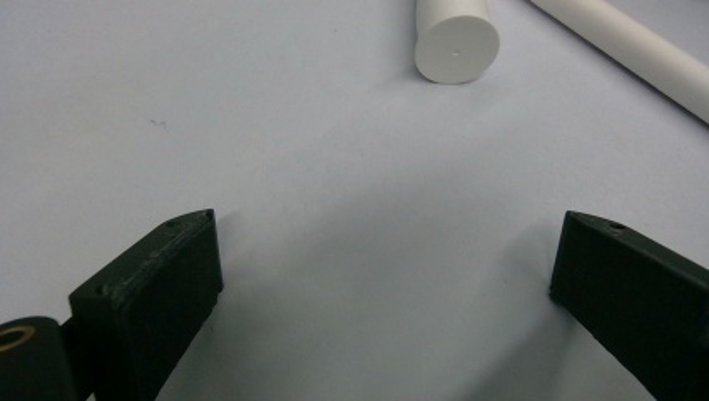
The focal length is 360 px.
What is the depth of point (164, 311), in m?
0.06
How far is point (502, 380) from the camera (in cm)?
8.6
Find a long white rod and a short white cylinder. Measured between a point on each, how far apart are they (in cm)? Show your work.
Long white rod: pixel (627, 50), depth: about 12.6 cm
Short white cylinder: pixel (455, 42), depth: about 11.4 cm
Gap across the image: about 6.4 cm
Depth gap = 12.6 - 11.4 = 1.2 cm
Straight-line distance = sqrt(gap across the image^2 + depth gap^2) = sqrt(6.4^2 + 1.2^2) = 6.5 cm
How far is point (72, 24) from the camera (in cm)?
14.7
